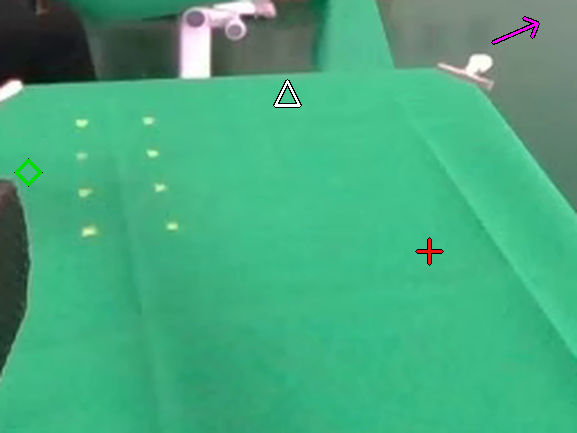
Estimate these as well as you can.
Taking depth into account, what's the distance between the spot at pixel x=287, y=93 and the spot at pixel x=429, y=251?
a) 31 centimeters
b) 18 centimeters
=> a
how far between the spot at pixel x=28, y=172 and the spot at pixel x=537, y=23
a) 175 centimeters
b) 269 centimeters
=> a
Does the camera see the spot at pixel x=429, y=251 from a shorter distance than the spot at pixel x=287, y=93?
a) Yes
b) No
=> a
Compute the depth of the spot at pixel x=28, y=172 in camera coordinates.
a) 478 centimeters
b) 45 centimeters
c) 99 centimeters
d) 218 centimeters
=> c
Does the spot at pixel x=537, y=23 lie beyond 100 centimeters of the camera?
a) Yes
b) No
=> a
